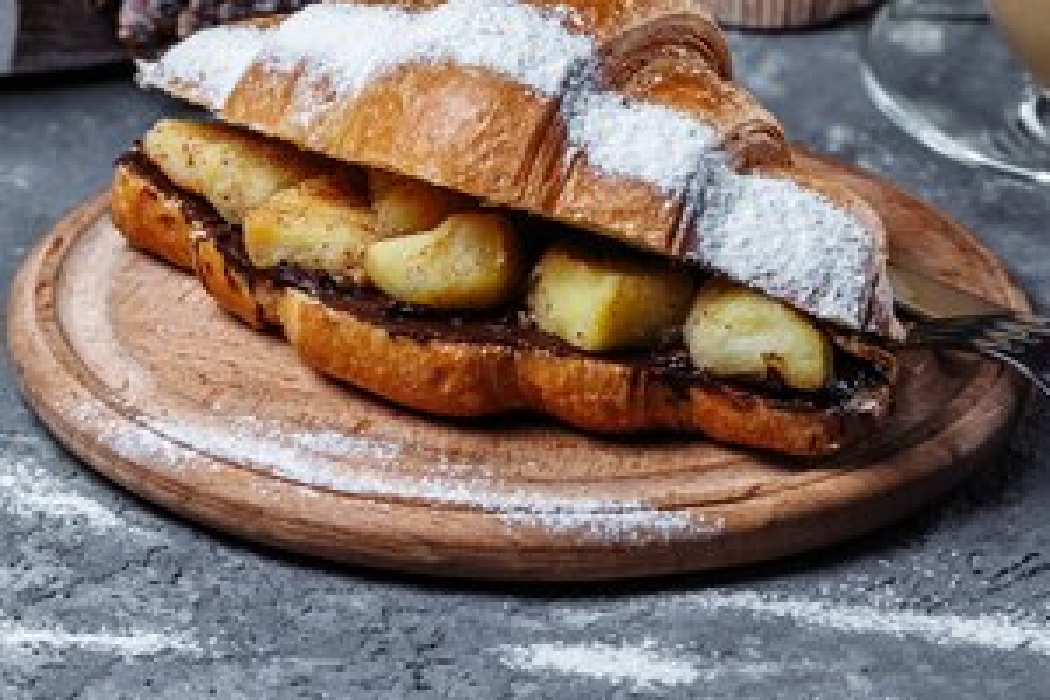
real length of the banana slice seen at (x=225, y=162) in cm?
~3.8 centimeters.
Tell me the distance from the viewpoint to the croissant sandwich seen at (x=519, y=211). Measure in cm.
~94.4 centimeters.
